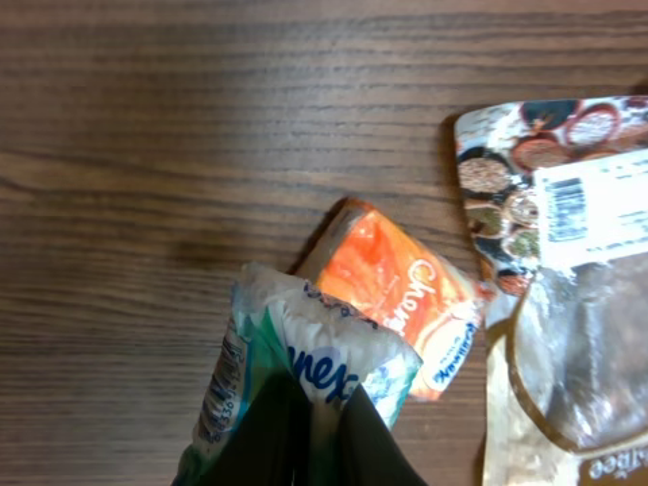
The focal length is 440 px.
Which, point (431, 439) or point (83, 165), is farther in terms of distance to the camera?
point (431, 439)

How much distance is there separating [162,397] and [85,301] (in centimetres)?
5.3

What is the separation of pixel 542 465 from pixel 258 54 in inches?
8.88

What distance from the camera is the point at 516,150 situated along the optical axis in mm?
169

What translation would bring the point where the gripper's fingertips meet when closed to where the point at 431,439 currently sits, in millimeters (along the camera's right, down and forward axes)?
(58, 65, 126)

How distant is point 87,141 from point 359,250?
0.108 m

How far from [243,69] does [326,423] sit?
131mm

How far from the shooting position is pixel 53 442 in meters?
0.183

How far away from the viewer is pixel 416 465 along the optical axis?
224 mm

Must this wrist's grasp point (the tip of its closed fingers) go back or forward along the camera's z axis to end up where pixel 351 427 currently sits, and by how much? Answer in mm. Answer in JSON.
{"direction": "back", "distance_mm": 25}

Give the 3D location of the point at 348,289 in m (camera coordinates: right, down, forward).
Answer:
(0.009, 0.017, 0.162)

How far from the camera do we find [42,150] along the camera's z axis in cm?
15.5

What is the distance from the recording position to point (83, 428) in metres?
0.184

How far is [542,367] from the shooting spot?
0.676ft

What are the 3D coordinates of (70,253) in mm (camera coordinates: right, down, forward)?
(-98, 4, 165)

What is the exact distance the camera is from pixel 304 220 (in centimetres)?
18.0

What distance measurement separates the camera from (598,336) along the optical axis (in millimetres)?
193

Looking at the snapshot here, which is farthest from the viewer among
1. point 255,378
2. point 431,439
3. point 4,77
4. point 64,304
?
point 431,439

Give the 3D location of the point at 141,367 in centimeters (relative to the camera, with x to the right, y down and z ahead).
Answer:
(-7.7, 5.3, 18.2)

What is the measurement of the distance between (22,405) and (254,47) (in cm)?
17.2

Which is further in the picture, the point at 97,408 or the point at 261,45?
the point at 97,408

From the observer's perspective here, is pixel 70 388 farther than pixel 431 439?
No

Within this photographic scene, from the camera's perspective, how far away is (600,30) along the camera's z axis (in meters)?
0.186

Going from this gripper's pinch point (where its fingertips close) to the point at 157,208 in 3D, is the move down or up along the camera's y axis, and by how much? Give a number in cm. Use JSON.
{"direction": "up", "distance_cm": 4.7}

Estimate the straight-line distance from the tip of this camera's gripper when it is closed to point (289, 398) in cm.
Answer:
1.4

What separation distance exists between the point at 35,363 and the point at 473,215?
189mm

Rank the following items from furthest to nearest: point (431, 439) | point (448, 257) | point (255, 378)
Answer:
point (431, 439) > point (448, 257) > point (255, 378)
